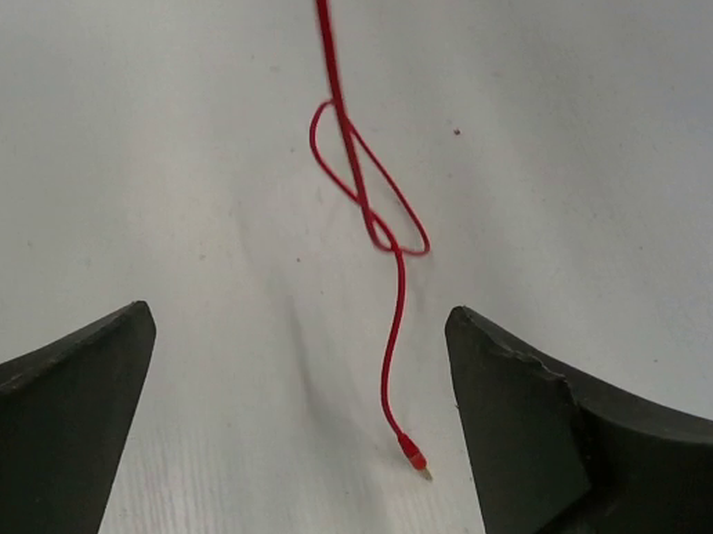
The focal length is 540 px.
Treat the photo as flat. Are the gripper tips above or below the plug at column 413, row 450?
In the photo, the gripper tips are above the plug at column 413, row 450.
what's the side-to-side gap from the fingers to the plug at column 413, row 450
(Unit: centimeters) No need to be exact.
Roughly 5 centimeters to the right for the plug at column 413, row 450.
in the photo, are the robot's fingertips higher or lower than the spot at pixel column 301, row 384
The robot's fingertips are higher in the photo.
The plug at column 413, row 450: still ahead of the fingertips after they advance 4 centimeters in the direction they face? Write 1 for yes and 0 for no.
0
